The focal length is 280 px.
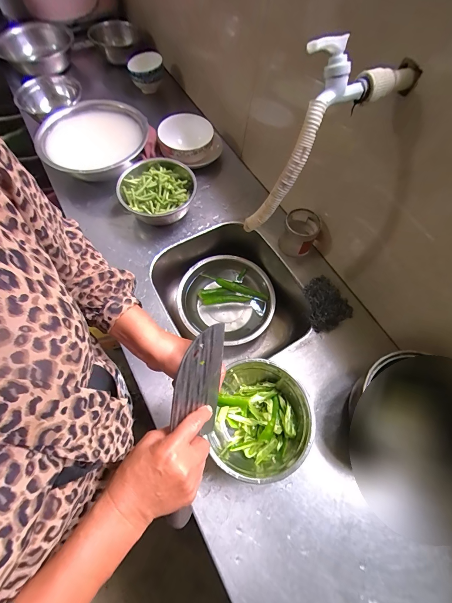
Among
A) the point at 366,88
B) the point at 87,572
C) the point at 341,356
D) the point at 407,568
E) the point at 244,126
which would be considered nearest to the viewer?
the point at 87,572

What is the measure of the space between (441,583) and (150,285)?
2.496 ft

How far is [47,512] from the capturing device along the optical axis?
0.812 feet

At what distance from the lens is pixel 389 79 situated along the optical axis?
412mm

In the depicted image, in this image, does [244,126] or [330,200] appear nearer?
[244,126]

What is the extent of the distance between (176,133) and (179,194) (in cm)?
25.1

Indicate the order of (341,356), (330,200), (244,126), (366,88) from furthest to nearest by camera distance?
1. (330,200)
2. (244,126)
3. (341,356)
4. (366,88)

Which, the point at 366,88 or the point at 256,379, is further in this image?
the point at 256,379

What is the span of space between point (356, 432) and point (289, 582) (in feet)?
0.854

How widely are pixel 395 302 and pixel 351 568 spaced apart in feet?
1.624

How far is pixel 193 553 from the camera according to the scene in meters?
1.023

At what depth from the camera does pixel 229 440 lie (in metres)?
0.518

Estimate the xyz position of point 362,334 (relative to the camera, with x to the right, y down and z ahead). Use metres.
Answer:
(0.324, 0.078, 0.659)

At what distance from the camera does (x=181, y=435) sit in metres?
0.310

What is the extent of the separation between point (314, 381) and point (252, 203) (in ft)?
1.663

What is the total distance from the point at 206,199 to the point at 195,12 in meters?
0.732

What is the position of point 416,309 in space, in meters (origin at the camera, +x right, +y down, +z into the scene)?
(0.422, 0.017, 0.615)

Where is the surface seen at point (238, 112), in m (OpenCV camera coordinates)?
(0.036, -0.566, 0.831)

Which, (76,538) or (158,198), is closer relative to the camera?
(76,538)

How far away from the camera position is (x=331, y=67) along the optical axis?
0.381 metres

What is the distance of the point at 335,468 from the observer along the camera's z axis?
1.679 ft

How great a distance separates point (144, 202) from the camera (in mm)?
682

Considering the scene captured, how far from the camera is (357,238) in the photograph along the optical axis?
1.048 metres
